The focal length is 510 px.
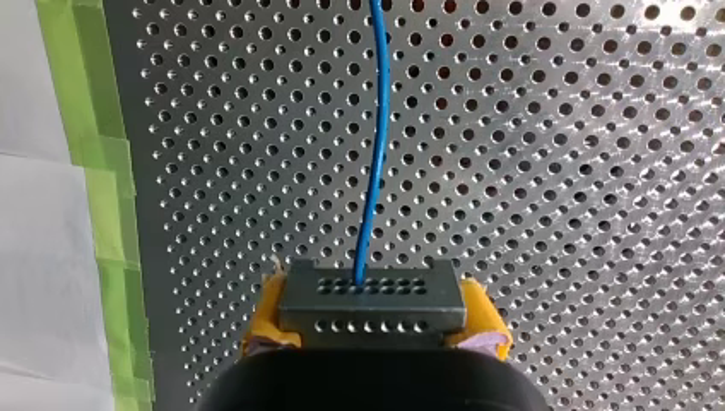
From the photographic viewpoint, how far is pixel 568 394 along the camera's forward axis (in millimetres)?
428

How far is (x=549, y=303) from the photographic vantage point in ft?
1.303

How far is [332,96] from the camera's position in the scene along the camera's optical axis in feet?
1.169

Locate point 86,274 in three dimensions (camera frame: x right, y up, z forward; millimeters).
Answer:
(-244, -48, 453)

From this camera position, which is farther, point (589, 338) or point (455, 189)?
point (589, 338)

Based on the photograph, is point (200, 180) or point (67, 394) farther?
point (67, 394)

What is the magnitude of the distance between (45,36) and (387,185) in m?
0.267

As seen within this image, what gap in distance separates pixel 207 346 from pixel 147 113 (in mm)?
210

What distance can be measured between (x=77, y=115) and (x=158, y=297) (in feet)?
0.529

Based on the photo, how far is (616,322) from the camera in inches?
15.56

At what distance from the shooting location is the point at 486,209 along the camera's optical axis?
37.4 cm

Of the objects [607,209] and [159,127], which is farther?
[159,127]

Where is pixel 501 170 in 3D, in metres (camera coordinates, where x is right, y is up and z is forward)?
(0.096, 0.035, 0.360)

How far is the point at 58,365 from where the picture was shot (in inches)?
20.01

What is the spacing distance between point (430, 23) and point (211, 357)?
337 millimetres

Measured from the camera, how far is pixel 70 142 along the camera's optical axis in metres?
0.400

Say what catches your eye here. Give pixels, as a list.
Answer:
- connector (371, 297)

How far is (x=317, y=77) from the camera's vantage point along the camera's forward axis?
0.353 m
